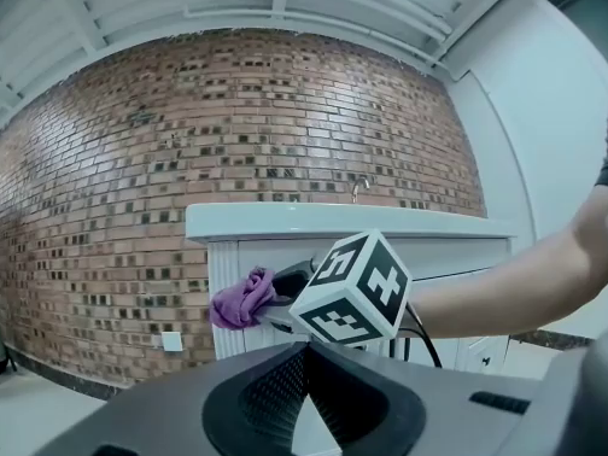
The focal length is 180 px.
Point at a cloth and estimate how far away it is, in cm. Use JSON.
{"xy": [240, 302], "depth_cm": 21.2}
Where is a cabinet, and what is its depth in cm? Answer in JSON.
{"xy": [281, 259], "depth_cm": 30.0}
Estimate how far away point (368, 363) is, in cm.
7.7
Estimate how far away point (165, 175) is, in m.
0.66
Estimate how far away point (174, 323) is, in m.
0.65
